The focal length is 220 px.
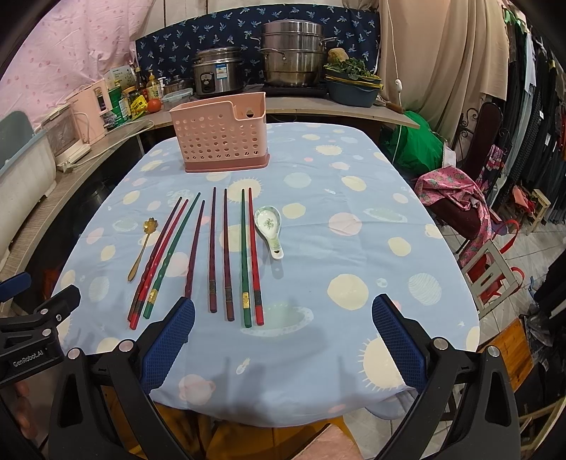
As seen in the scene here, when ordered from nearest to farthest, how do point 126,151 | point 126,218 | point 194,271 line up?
1. point 194,271
2. point 126,218
3. point 126,151

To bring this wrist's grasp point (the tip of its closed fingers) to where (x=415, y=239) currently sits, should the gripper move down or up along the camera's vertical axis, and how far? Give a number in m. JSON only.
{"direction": "up", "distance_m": 0.034}

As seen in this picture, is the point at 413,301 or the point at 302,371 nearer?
the point at 302,371

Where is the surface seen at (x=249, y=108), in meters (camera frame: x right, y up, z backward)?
(-0.069, 0.257, -0.380)

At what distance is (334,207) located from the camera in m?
0.333

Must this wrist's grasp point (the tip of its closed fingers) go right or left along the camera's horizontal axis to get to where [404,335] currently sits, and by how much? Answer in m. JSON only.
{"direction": "right", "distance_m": 0.049}

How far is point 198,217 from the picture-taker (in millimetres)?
328

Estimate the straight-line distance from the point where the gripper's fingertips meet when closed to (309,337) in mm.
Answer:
99

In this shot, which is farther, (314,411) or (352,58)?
(352,58)

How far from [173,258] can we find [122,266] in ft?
0.306

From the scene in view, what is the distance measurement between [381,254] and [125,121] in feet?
3.613

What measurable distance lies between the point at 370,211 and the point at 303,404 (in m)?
0.284

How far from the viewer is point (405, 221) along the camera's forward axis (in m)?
0.312

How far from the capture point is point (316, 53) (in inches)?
26.05

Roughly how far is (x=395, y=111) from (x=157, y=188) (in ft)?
3.151

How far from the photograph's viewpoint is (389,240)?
286mm

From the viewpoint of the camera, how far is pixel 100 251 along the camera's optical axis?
28.1 centimetres

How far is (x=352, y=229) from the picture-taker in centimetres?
30.0

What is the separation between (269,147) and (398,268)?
0.392m

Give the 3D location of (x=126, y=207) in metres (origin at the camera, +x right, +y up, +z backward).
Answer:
(-0.321, 0.061, -0.358)

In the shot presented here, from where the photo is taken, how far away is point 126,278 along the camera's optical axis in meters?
0.249

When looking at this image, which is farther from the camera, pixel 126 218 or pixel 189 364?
pixel 126 218

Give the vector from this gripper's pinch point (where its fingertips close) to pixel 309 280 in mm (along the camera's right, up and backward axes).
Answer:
(27, -12, -120)

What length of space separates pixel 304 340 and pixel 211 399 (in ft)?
0.365

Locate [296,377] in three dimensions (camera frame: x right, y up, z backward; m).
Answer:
(0.011, -0.130, -0.174)

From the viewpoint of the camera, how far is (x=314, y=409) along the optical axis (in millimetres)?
152

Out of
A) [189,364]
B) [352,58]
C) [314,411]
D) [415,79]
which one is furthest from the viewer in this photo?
[415,79]
